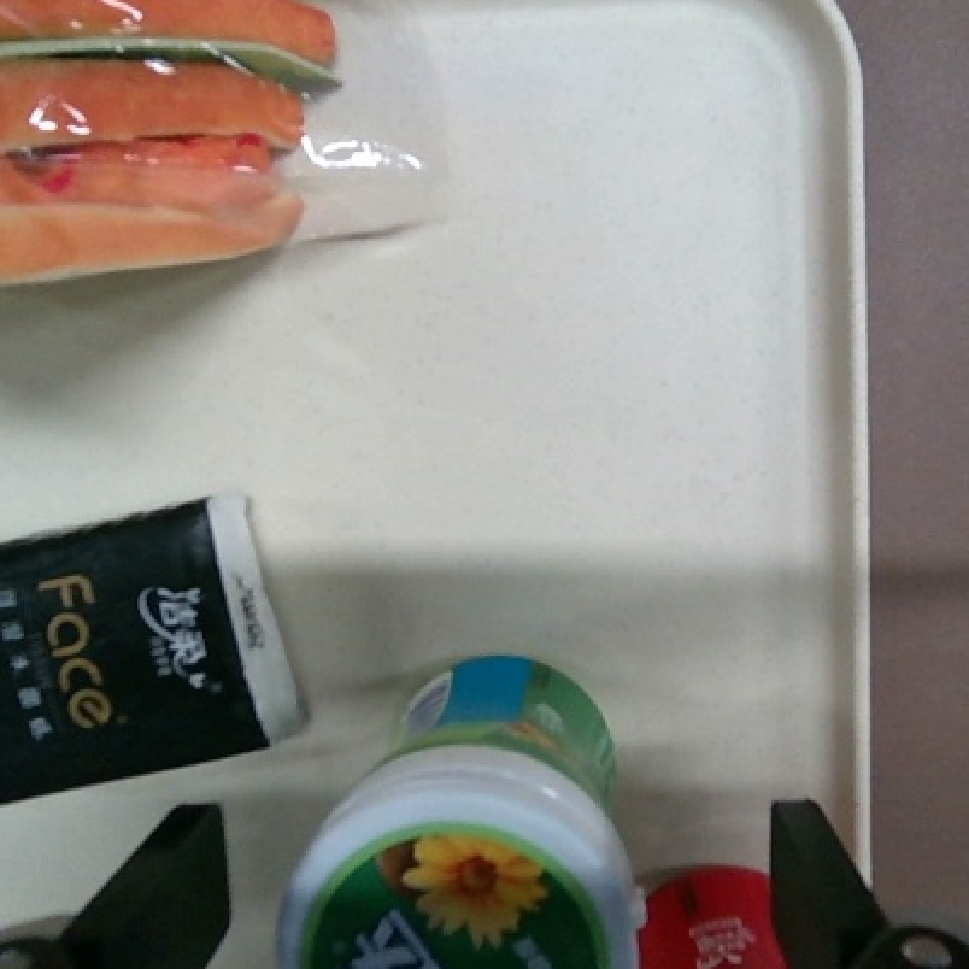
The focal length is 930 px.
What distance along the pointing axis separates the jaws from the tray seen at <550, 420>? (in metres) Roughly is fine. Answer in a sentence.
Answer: Looking down the gripper's axis, the fingertips are behind the tray seen at <550, 420> by 0.07 metres.
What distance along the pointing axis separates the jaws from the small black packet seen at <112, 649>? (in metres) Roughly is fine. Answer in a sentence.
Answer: Looking down the gripper's axis, the fingertips are behind the small black packet seen at <112, 649> by 0.04 metres.
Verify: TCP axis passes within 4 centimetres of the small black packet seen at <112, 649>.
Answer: no
